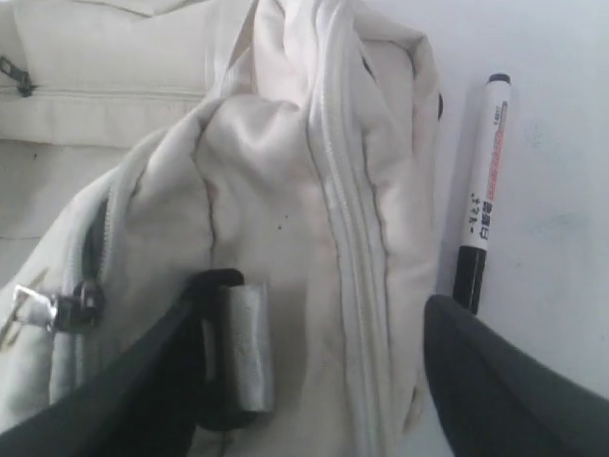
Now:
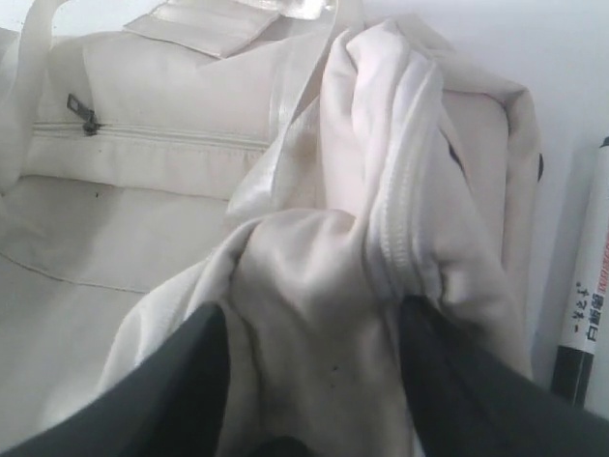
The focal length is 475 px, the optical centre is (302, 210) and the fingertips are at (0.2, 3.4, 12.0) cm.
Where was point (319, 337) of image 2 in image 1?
[271, 193]
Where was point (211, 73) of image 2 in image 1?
[146, 31]
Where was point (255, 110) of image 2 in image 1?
[191, 63]
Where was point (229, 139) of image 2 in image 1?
[167, 92]
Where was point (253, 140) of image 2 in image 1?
[191, 91]
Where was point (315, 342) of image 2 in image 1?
[267, 199]
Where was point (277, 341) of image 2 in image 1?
[234, 198]
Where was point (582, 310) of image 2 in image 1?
[476, 215]
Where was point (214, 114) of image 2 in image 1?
[151, 68]
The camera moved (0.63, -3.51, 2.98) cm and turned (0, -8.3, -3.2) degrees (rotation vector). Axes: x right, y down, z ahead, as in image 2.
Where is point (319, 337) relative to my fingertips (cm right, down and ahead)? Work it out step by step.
In image 1: (271, 193)
Lens distortion: small
Corrected for the turn = (271, 193) rotated by (0, 8.3, 3.2) degrees = (341, 193)
Parallax in y = 193 - 337 = -144 px
Pixels from centre = 193 - 210 = -17 px
Depth = (focal length * move down - pixels from centre * move ahead) / parallax = (475 * (-3.51) - (-17) * 2.98) / (-144) = (-1667.25 - (-50.66)) / (-144) = -1616.59 / (-144) = 11.2 cm
Right of the camera = (x - centre x) * depth / focal length = (319 - 302) * 11.2 / 475 = 0.4 cm
Down from the camera = (y - centre y) * depth / focal length = (337 - 210) * 11.2 / 475 = 3.0 cm
From the fingertips = (right, down, depth) - fingertips = (0.4, 3.0, 11.2) - (0.2, 3.4, 12.0) = (0.2, -0.4, -0.8) cm
Would closing now pinch that exact spot? yes
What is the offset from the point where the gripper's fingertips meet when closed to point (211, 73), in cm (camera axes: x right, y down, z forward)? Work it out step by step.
In image 1: (146, 31)
Lens distortion: small
Corrected for the turn = (146, 31) rotated by (0, 8.3, 3.2) degrees = (229, 31)
Parallax in y = 31 - 73 = -42 px
Pixels from centre = 31 - 210 = -179 px
Depth = (focal length * move down - pixels from centre * move ahead) / parallax = (475 * (-3.51) - (-179) * 2.98) / (-42) = (-1667.25 - (-533.42)) / (-42) = -1133.83 / (-42) = 27.0 cm
Right of the camera = (x - centre x) * depth / focal length = (211 - 302) * 27.0 / 475 = -5.2 cm
Down from the camera = (y - centre y) * depth / focal length = (73 - 210) * 27.0 / 475 = -7.8 cm
From the fingertips = (right, down, depth) - fingertips = (-5.2, -7.8, 27.0) - (0.2, 3.4, 12.0) = (-5.4, -11.2, 15.0) cm
Would closing now pinch that exact spot? no
